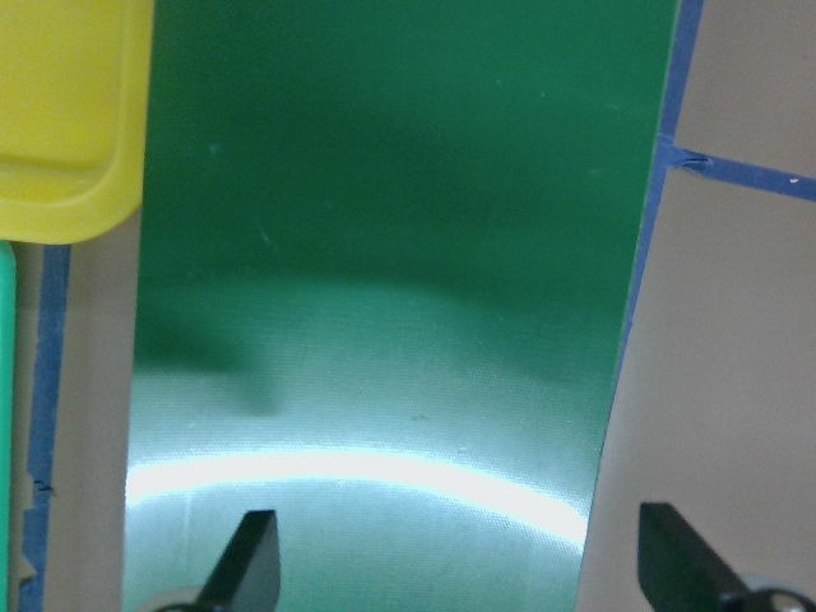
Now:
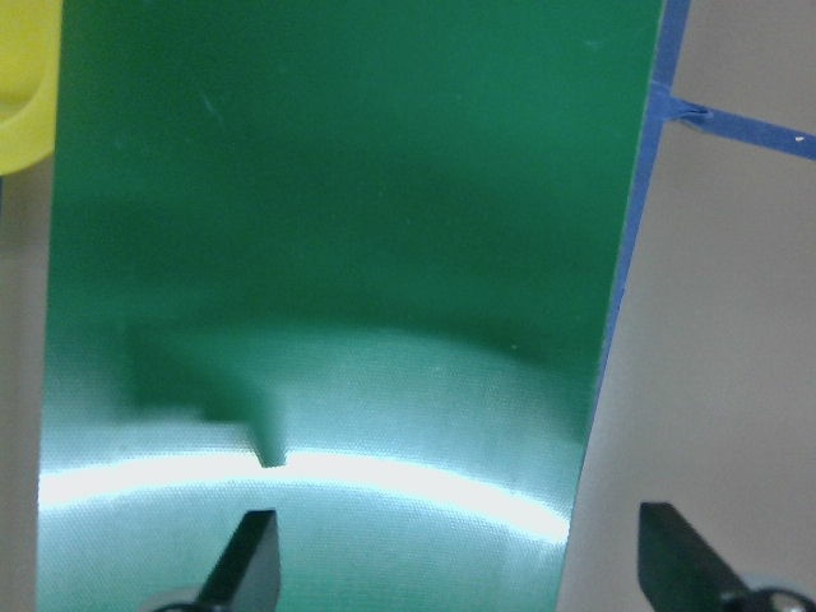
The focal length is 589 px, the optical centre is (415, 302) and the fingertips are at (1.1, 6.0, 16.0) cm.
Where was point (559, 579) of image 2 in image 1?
[578, 580]
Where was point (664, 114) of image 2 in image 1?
[668, 162]
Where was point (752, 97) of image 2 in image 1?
[750, 144]
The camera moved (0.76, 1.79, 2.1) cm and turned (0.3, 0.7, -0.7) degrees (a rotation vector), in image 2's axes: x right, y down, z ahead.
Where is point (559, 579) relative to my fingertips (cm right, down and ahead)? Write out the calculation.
Same point in image 1: (578, 580)
Lens distortion: small
Without the rotation = (578, 580) rotated by (-0.3, -0.7, 0.7) degrees = (567, 585)
Parallax in x = 567 - 559 = 8 px, too small to triangulate
Estimated depth: about 18.4 cm
Right of the camera = (x - centre x) * depth / focal length = (559 - 415) * 18.4 / 589 = 4.5 cm
Down from the camera = (y - centre y) * depth / focal length = (579 - 302) * 18.4 / 589 = 8.7 cm
From the fingertips = (right, down, depth) - fingertips = (4.5, 8.7, 18.4) - (1.1, 6.0, 16.0) = (3.4, 2.7, 2.4) cm
Between the fingers? no
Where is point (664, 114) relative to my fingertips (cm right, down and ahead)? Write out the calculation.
Same point in image 1: (668, 162)
Lens distortion: small
Without the rotation = (668, 162) rotated by (-0.3, -0.7, 0.7) degrees = (661, 169)
Parallax in y = 169 - 114 = 55 px
Pixels from centre = 169 - 302 = -133 px
Depth = (focal length * move down - pixels from centre * move ahead) / parallax = (589 * 1.79 - (-133) * 2.1) / 55 = (1054.31 - (-279.3)) / 55 = 1333.61 / 55 = 24.2 cm
Right of the camera = (x - centre x) * depth / focal length = (664 - 415) * 24.2 / 589 = 10.2 cm
Down from the camera = (y - centre y) * depth / focal length = (114 - 302) * 24.2 / 589 = -7.7 cm
From the fingertips = (right, down, depth) - fingertips = (10.2, -7.7, 24.2) - (1.1, 6.0, 16.0) = (9.1, -13.7, 8.2) cm
Between the fingers? no
